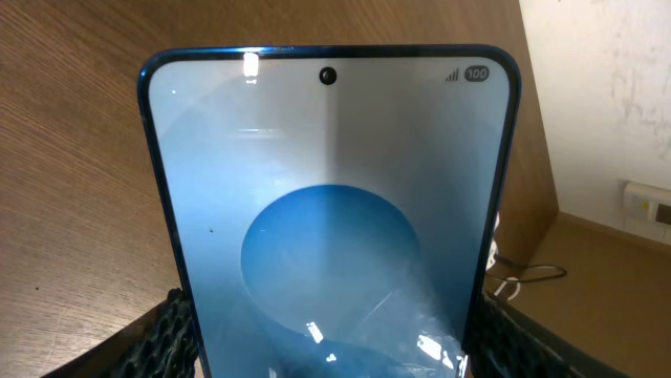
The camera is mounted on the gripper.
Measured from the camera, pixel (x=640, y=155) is 59 cm away.
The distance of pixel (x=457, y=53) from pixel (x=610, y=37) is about 54 cm.
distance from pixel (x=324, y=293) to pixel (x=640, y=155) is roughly 74 cm
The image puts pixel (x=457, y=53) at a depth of 7 cm.
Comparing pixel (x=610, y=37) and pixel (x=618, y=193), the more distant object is pixel (x=618, y=193).
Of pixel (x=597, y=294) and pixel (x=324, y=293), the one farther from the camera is pixel (x=597, y=294).
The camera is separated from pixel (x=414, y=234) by 8 cm.
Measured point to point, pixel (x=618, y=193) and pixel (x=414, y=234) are 85 cm apart.
